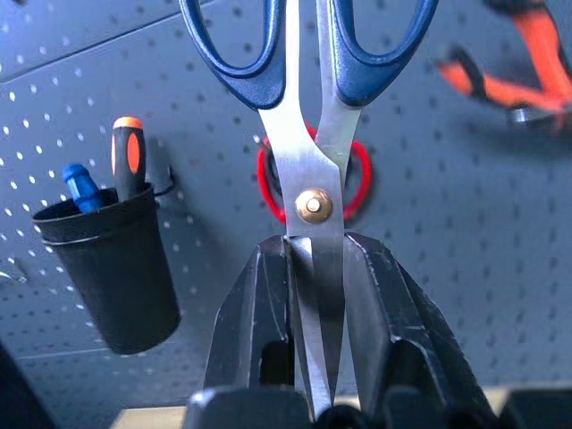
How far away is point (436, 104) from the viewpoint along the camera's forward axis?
0.250 m

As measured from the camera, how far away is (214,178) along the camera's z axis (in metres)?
0.303

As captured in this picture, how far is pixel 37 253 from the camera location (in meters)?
0.382

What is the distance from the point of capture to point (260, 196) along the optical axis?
302 millimetres

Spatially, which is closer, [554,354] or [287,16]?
[287,16]

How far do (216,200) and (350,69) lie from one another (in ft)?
0.791

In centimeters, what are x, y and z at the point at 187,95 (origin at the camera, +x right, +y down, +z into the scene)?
(-8.0, -9.8, 28.1)

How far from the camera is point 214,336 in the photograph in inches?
2.61

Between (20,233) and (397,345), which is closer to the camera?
(397,345)

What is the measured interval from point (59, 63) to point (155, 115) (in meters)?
0.094

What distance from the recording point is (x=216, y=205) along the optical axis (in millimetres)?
313

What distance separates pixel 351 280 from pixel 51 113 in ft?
1.101

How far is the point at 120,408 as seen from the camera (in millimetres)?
457

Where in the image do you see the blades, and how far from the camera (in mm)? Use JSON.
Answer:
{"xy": [312, 191], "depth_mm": 94}

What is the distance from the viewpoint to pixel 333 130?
9.2cm

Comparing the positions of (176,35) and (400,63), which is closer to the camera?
(400,63)

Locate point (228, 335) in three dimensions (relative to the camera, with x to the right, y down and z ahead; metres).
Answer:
(-0.011, 0.022, 0.065)

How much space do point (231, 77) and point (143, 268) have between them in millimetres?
210
